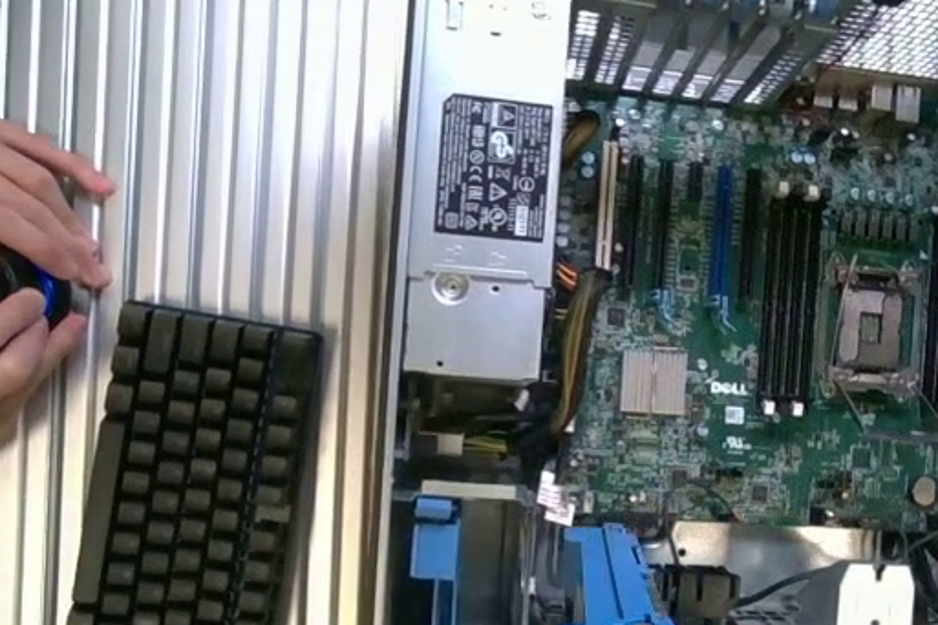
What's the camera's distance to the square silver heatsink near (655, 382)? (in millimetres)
486 millimetres
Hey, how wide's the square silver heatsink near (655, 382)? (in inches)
1.8 inches
